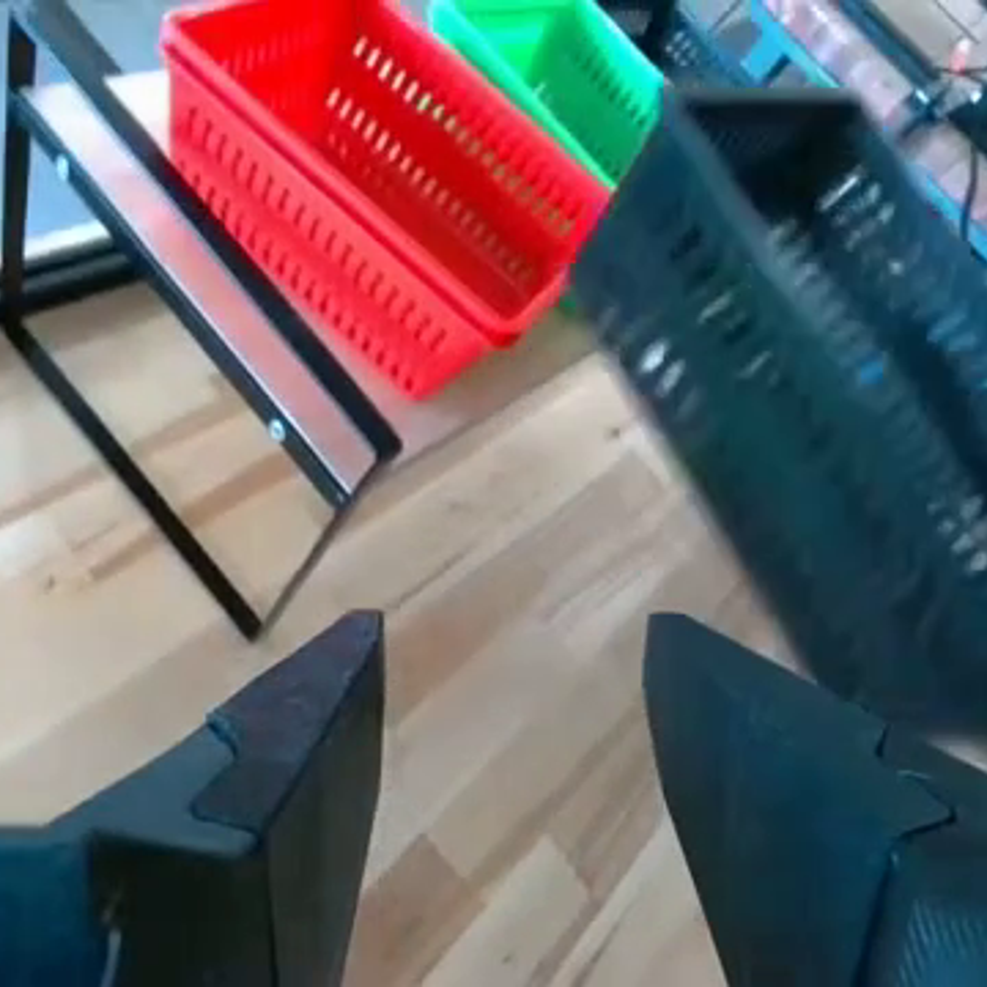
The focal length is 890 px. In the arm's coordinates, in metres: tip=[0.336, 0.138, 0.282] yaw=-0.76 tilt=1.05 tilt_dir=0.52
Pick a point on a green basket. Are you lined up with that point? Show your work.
Green basket: at (544, 45)
Where the gripper would land if lowered straight down: (114, 980)
Error right in the image ≈ 0.090 m
Error up in the image ≈ 0.413 m
Image right, in the arm's axes = (cos(yaw), sin(yaw)) = (cos(-0.76), sin(-0.76)) = (0.725, -0.689)
Image up, in the arm's axes = (-sin(yaw), cos(yaw)) = (0.689, 0.725)
Move = error right × image right + error up × image up = 0.090 × (0.725, -0.689) + 0.413 × (0.689, 0.725) = (0.350, 0.237) m
Target = tip + move = (0.336, 0.138) + (0.350, 0.237) = (0.686, 0.375) m
Length of the move = √(0.350² + 0.237²) = 0.423 m
Lined up (within 0.02 m)? 0.423 ≥ 0.02, so no
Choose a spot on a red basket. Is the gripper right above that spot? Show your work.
Red basket: at (478, 215)
Where the gripper would land if lowered straight down: (114, 980)
Error right in the image ≈ 0.052 m
Error up in the image ≈ 0.254 m
Image right, in the arm's axes = (cos(yaw), sin(yaw)) = (cos(-0.76), sin(-0.76)) = (0.725, -0.689)
Image up, in the arm's axes = (-sin(yaw), cos(yaw)) = (0.689, 0.725)
Move = error right × image right + error up × image up = 0.052 × (0.725, -0.689) + 0.254 × (0.689, 0.725) = (0.213, 0.148) m
Target = tip + move = (0.336, 0.138) + (0.213, 0.148) = (0.549, 0.286) m
Length of the move = √(0.213² + 0.148²) = 0.259 m
Lined up (within 0.02 m)? 0.259 ≥ 0.02, so no
